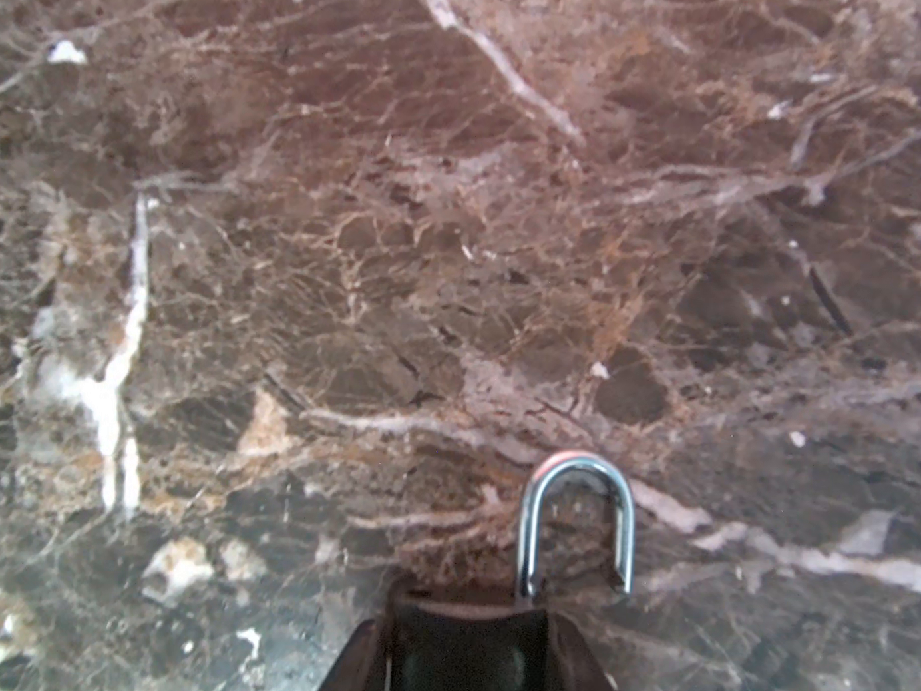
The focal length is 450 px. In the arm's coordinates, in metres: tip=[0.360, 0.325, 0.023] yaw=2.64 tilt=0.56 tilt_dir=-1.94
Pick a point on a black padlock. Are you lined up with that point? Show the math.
Black padlock: pixel (460, 680)
Where the gripper would land: (455, 644)
Error right in the picture ≈ 0.001 m
Error up in the picture ≈ -0.003 m
Picture right, in the arm's axes = (cos(yaw), sin(yaw)) = (cos(2.64), sin(2.64)) = (-0.877, 0.481)
Picture up, in the arm's axes = (-sin(yaw), cos(yaw)) = (-0.481, -0.877)
Move = error right * picture right + error up * picture up = 0.001 * (-0.877, 0.481) + (-0.003) * (-0.481, -0.877) = (0.001, 0.003) m
Target = tip + move = (0.360, 0.325) + (0.001, 0.003) = (0.361, 0.328) m
Distance to move = sqrt(0.001^2 + 0.003^2) = 0.003 m
Lined up (within 0.02 m)? 0.003 < 0.02, so yes
